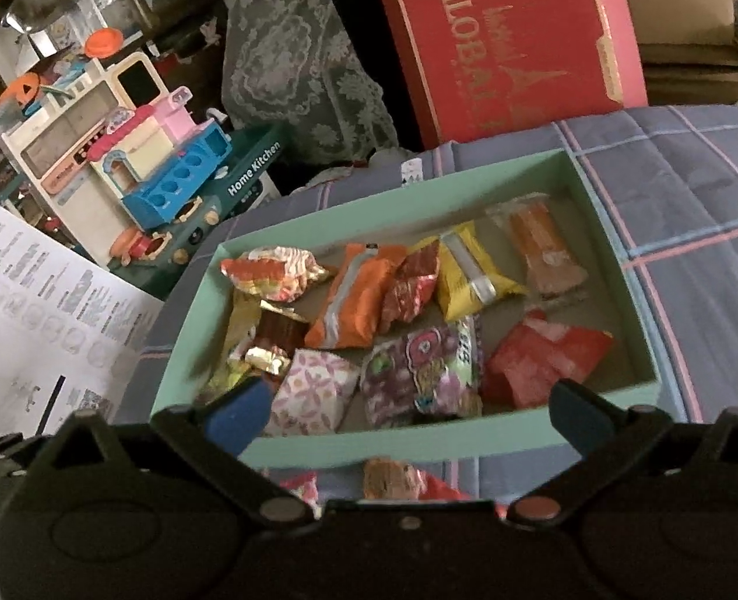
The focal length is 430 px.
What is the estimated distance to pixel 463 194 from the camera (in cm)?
38.8

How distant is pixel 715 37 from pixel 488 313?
0.607 m

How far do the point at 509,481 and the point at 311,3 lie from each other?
41.21 inches

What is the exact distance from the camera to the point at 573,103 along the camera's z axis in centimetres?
49.6

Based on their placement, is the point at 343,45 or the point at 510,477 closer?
the point at 510,477

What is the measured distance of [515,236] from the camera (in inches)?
13.27

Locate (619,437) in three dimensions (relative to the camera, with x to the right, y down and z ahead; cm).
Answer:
(4.6, 2.7, 6.8)

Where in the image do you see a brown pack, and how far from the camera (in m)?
(393, 477), 0.261 m

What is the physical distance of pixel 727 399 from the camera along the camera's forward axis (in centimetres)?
20.2

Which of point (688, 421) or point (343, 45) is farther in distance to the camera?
point (343, 45)

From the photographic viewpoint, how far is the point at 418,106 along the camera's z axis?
60.8 cm

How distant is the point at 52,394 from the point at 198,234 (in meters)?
0.441

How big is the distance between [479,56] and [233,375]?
502 mm

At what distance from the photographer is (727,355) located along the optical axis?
218 millimetres

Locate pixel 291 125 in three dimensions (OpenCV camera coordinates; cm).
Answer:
(-20.6, -44.5, 104.4)

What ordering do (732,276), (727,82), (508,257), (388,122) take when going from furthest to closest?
(388,122) > (727,82) > (508,257) > (732,276)

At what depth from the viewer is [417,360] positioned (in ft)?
0.980

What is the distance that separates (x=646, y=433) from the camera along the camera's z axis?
0.222 ft
